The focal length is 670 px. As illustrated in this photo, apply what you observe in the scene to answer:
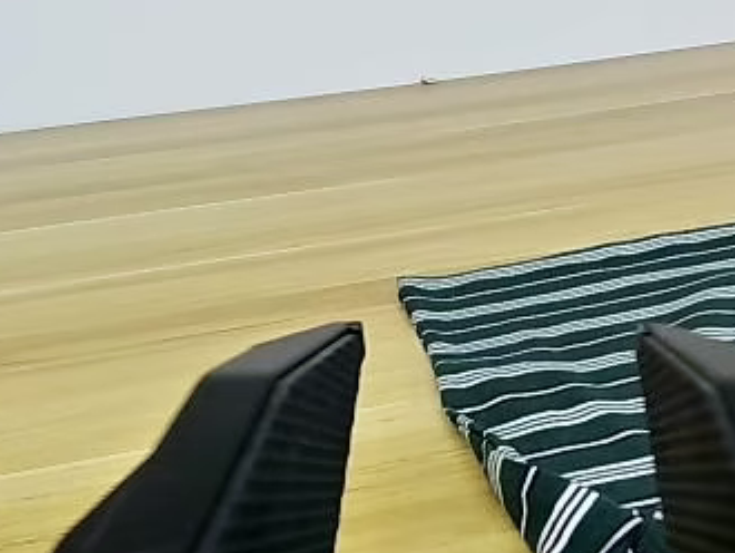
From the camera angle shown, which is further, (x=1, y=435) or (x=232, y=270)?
(x=232, y=270)

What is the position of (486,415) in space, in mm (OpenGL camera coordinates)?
(49, -58, -273)

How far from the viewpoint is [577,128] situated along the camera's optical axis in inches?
22.72

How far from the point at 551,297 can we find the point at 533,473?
134mm

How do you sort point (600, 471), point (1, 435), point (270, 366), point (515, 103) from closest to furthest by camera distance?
point (270, 366) < point (600, 471) < point (1, 435) < point (515, 103)

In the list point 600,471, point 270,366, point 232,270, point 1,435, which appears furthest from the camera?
point 232,270

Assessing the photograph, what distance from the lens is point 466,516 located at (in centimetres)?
23.6

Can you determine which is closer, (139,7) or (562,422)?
(562,422)

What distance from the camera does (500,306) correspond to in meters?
0.344

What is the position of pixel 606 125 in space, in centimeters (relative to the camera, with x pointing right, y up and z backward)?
(21.2, 13.4, -57.3)

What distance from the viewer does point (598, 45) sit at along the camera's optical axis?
30.71 inches

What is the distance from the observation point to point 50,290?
0.439 meters

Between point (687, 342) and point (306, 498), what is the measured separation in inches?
1.96

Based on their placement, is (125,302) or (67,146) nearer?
(125,302)

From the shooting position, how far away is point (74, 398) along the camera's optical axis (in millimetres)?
338

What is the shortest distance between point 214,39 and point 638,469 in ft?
2.259

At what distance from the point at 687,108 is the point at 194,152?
44.9 centimetres

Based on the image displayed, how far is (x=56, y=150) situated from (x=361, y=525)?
1.849 ft

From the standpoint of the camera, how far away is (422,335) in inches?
13.03

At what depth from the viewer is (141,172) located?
2.010 ft

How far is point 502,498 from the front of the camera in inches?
9.21

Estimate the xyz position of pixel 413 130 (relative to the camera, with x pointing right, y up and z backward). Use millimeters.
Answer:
(43, 135, -624)

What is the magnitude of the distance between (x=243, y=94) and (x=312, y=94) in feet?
0.251
